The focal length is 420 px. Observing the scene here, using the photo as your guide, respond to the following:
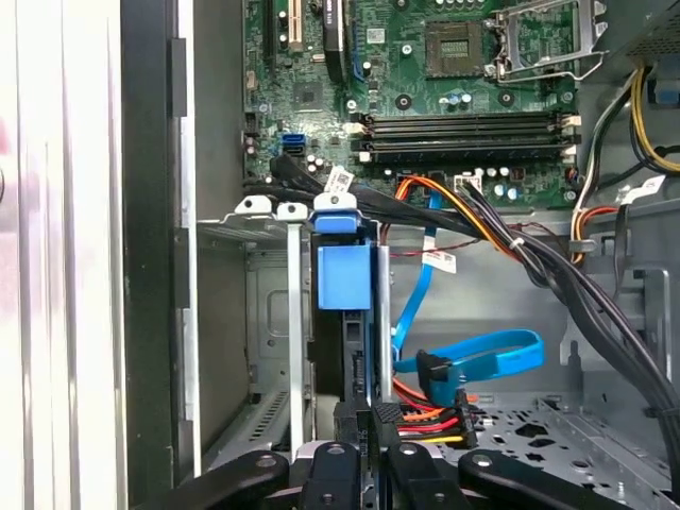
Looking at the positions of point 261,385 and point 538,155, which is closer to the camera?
point 538,155

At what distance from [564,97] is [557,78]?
0.048 ft

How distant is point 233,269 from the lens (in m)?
0.295

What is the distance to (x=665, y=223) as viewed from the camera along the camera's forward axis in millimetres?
217

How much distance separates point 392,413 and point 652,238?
0.184m

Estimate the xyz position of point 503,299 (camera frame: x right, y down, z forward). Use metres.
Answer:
(0.127, 0.030, 0.324)

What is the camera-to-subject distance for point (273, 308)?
33.1cm

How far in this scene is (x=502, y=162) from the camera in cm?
30.4

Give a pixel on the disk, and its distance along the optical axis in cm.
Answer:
[345,278], 17.3 cm

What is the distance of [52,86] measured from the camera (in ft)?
1.151

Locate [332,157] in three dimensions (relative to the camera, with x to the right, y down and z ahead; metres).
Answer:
(-0.004, -0.076, 0.314)

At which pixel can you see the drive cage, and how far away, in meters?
(267, 218), 0.181 meters

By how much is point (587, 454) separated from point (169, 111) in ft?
0.899

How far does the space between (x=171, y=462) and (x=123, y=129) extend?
130 millimetres

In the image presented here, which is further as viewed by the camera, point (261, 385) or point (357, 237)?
point (261, 385)

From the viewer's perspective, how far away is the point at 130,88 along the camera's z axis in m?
0.162

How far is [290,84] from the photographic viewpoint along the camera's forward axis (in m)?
0.317

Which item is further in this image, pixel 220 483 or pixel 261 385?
pixel 261 385

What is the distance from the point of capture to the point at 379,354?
183 millimetres
